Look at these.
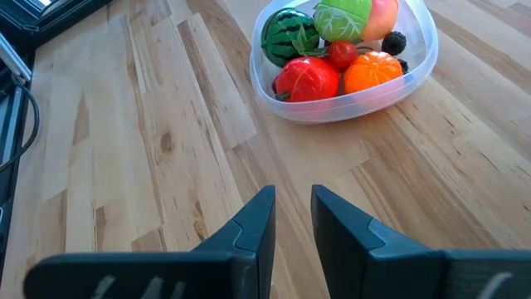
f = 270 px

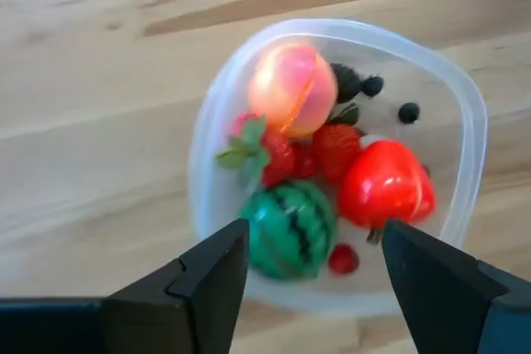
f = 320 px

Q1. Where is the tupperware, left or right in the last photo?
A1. Right

